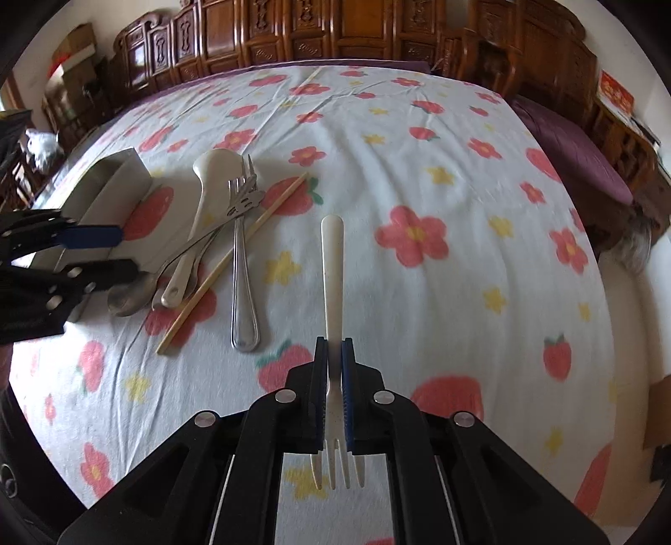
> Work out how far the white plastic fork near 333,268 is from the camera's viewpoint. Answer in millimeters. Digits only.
122
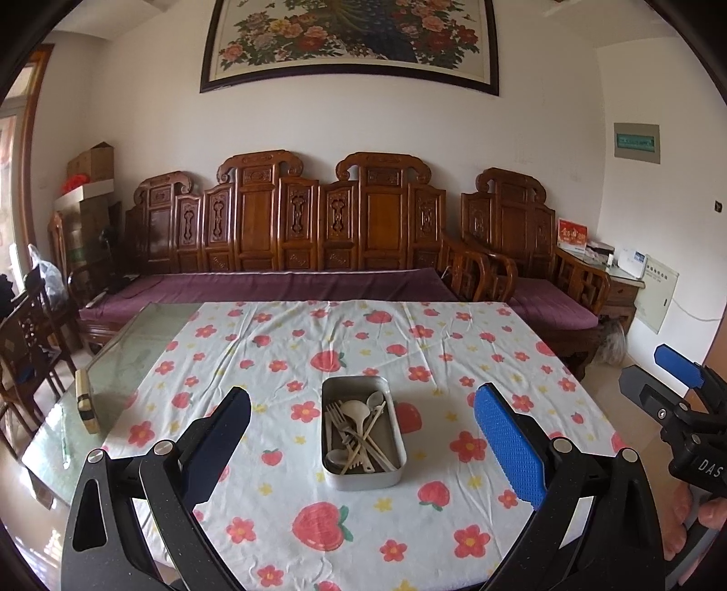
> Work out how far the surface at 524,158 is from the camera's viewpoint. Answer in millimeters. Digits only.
1354
